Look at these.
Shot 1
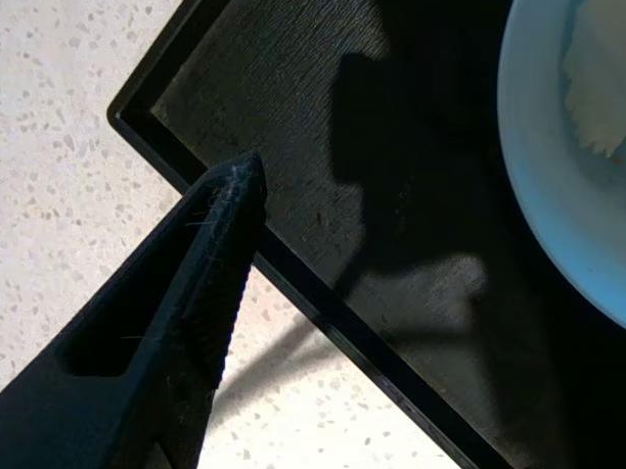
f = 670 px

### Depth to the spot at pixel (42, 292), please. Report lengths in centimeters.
28 centimetres

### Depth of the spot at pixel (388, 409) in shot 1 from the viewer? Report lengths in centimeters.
24 centimetres

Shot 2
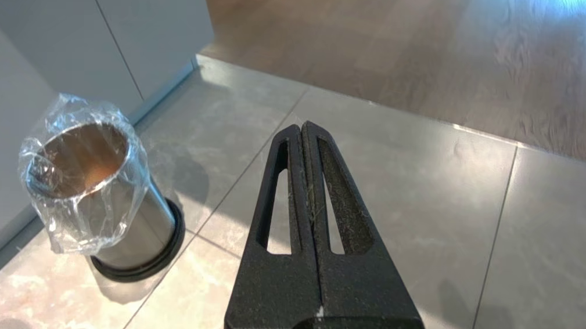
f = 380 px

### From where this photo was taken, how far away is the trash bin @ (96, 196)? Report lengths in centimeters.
62 centimetres

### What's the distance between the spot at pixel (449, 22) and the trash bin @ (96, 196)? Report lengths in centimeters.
130 centimetres

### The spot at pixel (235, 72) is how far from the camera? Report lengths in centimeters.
126 centimetres

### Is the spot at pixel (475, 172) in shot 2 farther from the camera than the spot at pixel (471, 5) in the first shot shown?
yep

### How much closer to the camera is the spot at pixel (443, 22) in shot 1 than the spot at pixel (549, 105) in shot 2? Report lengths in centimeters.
88 centimetres

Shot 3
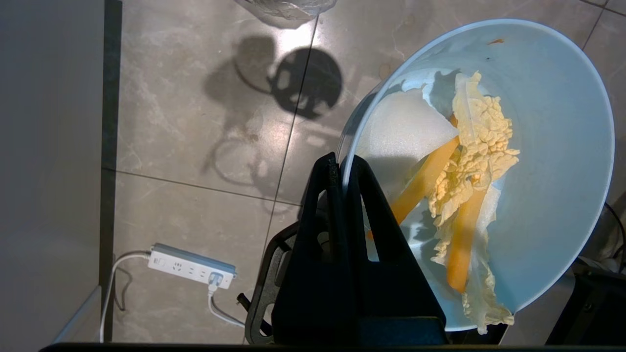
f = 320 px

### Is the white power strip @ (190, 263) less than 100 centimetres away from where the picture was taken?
yep

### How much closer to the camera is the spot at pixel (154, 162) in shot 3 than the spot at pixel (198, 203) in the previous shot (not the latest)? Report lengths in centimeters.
20 centimetres

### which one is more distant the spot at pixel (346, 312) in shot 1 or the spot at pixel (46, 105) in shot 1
the spot at pixel (46, 105) in shot 1

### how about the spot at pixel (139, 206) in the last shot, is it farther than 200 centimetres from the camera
nope

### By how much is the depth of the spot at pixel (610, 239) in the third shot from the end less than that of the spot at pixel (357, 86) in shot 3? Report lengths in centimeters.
57 centimetres

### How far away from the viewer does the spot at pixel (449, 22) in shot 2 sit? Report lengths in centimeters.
136 centimetres

